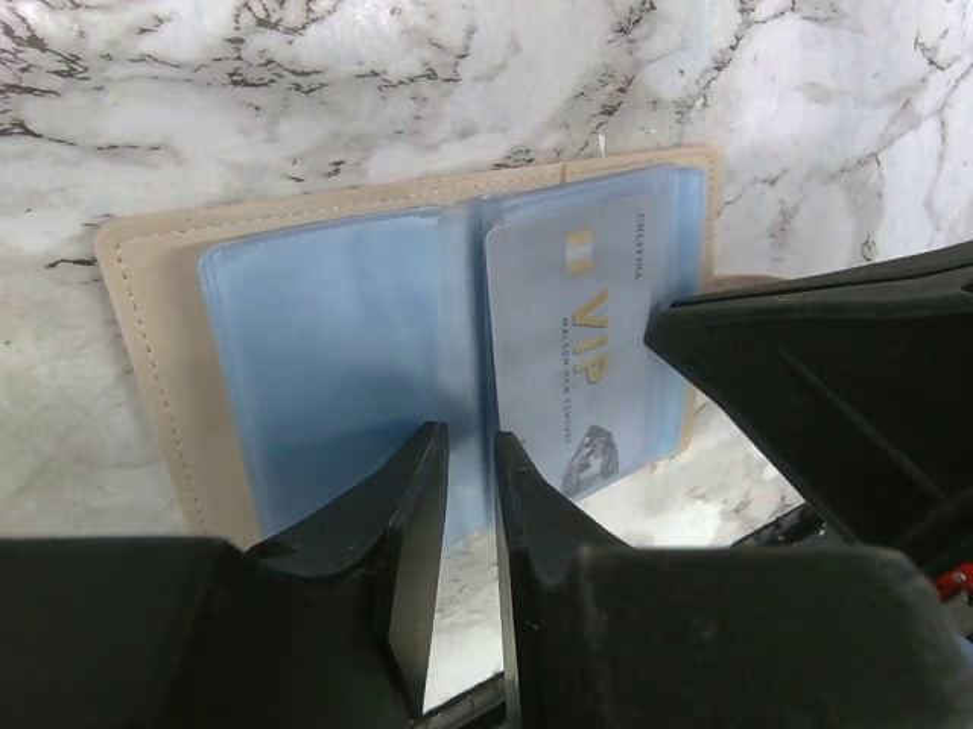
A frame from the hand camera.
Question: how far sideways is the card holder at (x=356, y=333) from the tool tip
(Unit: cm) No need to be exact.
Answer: left: 2

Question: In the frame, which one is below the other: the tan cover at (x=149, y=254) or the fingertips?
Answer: the fingertips

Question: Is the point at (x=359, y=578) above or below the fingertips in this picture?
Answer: below

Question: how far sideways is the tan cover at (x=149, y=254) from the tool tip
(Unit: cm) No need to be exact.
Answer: left: 6

